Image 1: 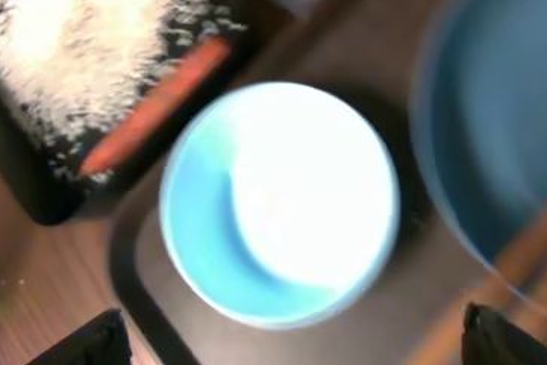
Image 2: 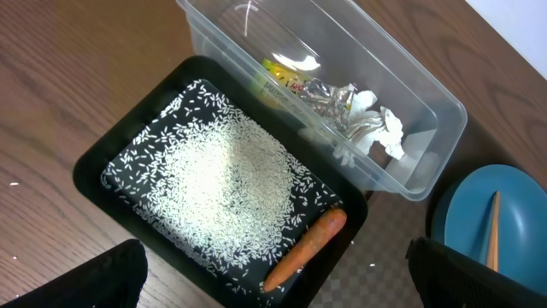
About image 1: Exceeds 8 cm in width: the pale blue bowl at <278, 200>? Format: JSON {"value": true}
